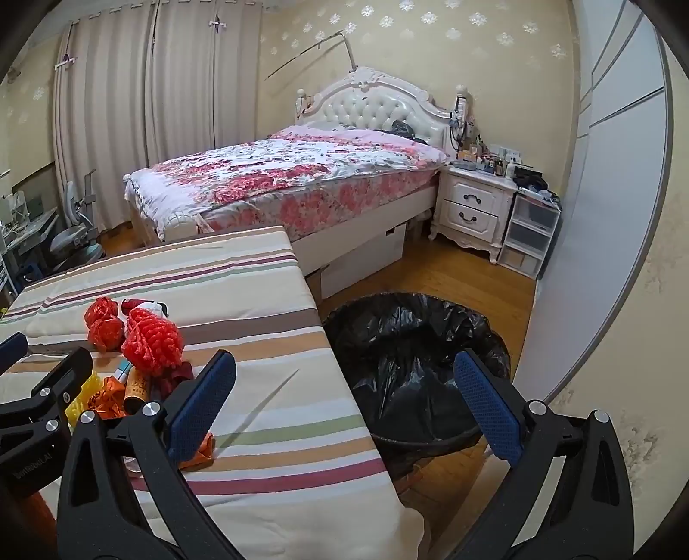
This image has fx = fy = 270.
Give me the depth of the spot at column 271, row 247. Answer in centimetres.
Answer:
42.0 centimetres
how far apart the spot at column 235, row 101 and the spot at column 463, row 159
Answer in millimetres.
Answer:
2598 millimetres
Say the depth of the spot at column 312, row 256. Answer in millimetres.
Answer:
1034 millimetres
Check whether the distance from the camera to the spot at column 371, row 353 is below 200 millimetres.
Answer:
No
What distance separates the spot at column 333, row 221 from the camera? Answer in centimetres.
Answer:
103.8 centimetres
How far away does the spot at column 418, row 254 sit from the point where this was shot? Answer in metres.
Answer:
1.692 metres
